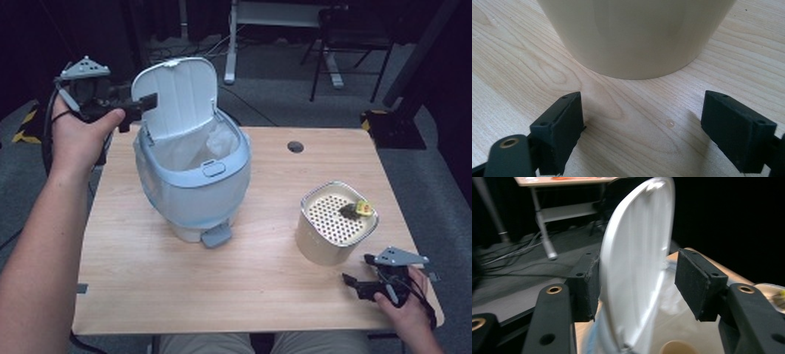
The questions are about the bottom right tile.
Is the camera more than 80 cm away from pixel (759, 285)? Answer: No
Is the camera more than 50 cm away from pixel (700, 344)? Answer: No
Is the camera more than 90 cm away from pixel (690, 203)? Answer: Yes
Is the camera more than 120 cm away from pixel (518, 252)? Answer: Yes
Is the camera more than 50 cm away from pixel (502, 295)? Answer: Yes
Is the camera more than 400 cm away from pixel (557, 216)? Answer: No
